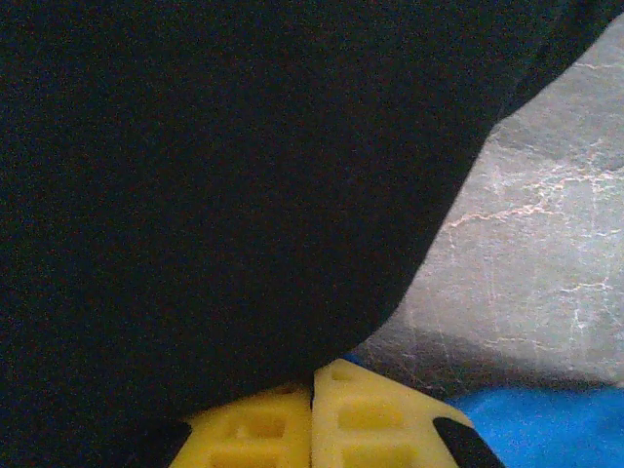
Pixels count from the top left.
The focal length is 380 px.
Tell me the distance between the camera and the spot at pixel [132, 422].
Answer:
0.071 m
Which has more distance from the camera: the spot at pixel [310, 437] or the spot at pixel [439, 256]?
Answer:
the spot at pixel [439, 256]
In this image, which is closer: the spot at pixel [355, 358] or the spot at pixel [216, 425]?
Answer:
the spot at pixel [216, 425]
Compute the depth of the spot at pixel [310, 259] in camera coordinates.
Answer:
0.073 m
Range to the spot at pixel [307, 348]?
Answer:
0.074 m
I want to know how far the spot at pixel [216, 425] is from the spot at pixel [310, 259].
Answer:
0.033 m
